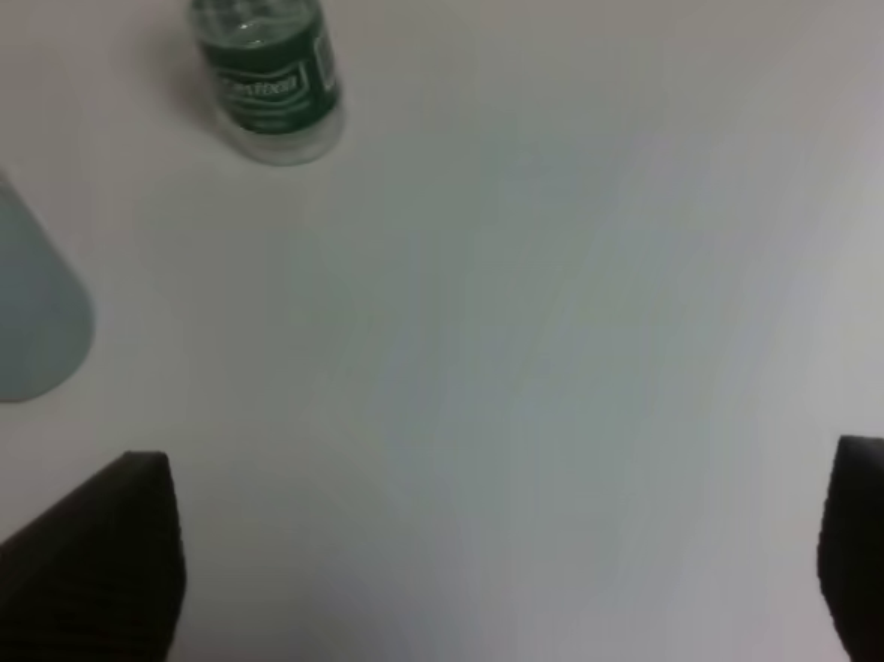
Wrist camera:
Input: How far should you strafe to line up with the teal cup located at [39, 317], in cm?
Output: 17.0 centimetres to the left
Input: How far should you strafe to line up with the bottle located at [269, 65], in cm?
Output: 9.0 centimetres to the left
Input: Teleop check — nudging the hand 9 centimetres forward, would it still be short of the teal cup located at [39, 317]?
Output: yes
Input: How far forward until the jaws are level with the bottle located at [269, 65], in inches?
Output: around 11.4 inches
